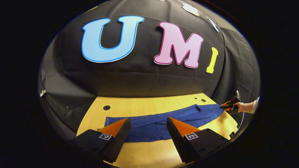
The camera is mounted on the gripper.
foreground pick, the point at (147, 67) vs the point at (92, 102) = The point at (147, 67).
foreground pick, the wooden table @ (144, 102) vs the jeans @ (163, 123) = The jeans.
foreground pick, the point at (173, 44) vs the point at (204, 63) = The point at (173, 44).
foreground pick, the point at (117, 62) vs the point at (129, 102) = The point at (117, 62).
camera range to the point at (112, 62) = 329 mm.
line length the point at (129, 102) to the point at (92, 102) = 324 mm.
